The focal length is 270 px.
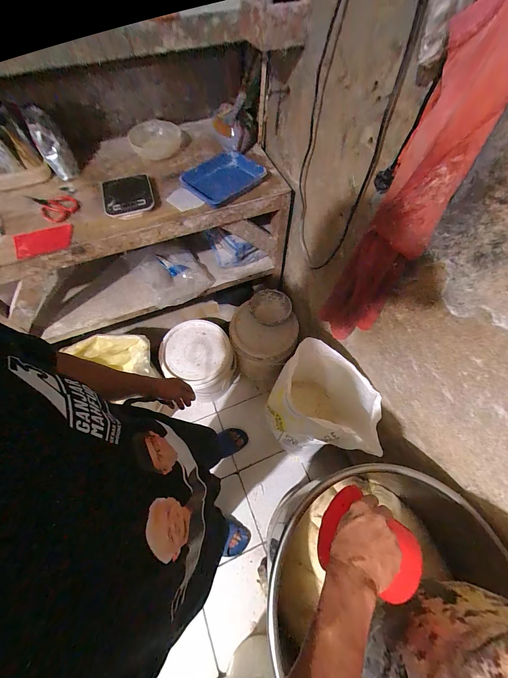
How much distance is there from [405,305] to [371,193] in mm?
250

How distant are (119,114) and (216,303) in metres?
0.753

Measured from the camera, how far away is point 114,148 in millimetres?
874

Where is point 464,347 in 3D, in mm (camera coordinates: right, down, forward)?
(396, 17, 511)

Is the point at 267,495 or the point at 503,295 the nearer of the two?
the point at 503,295

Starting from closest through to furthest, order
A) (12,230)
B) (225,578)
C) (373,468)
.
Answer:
1. (373,468)
2. (12,230)
3. (225,578)

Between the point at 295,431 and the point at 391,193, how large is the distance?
0.776 m

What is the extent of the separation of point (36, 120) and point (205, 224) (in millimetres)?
488

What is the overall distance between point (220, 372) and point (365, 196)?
0.772m

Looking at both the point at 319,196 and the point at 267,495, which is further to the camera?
the point at 267,495

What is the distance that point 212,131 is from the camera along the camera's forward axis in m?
0.901

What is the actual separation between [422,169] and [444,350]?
1.152 feet

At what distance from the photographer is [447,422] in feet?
2.024

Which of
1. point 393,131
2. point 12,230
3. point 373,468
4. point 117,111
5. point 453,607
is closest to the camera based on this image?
point 453,607

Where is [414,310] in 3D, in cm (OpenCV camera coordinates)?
(35.0, -6.2, 59.3)

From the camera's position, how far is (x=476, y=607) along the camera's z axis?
0.397 m

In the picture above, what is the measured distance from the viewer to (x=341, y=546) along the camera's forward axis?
0.363 meters

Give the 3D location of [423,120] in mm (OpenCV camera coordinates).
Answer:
(239, -306, 383)

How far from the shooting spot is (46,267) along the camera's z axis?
727 mm

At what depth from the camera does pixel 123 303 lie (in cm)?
101.0

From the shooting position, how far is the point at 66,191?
2.659ft

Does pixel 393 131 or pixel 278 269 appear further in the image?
pixel 278 269

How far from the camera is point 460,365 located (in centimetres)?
53.3
